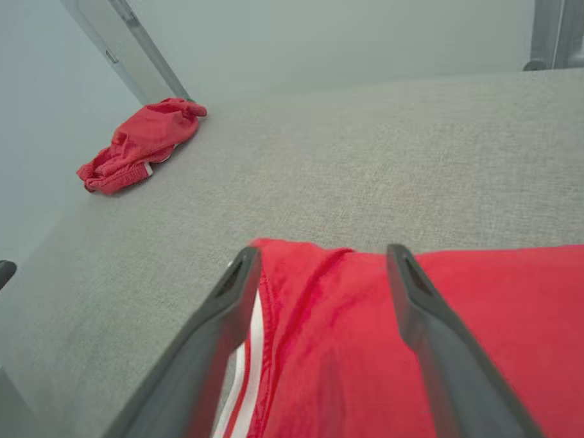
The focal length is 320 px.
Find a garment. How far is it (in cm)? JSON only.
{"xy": [161, 126], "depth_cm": 43.2}
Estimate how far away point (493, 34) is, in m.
0.527
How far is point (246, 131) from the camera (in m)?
0.418
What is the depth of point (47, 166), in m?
0.802
